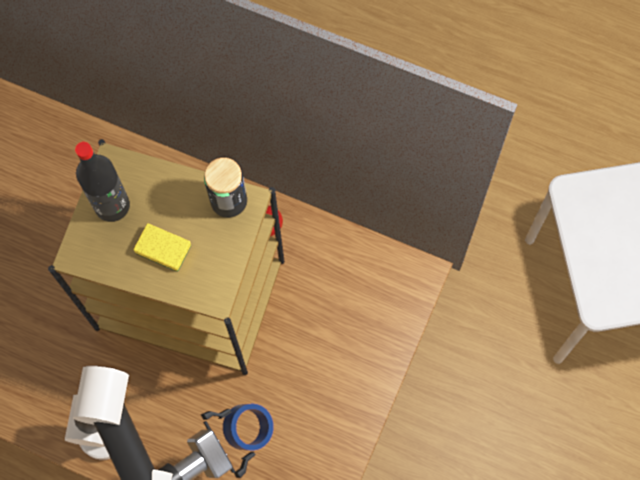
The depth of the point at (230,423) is 2.5 m.
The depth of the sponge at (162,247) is 2.4 m.
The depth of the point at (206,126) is 3.4 m.
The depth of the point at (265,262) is 2.8 m.
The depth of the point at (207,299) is 2.4 m.
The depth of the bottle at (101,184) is 2.3 m.
